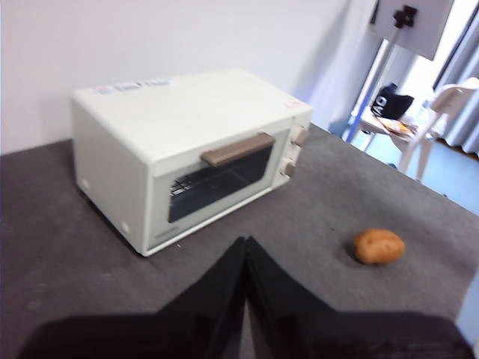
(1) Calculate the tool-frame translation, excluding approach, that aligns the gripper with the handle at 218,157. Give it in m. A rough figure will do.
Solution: 0.04 metres left, 0.06 metres down
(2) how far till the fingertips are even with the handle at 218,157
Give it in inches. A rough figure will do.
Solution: 13 inches
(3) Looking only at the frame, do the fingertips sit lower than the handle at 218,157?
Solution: yes
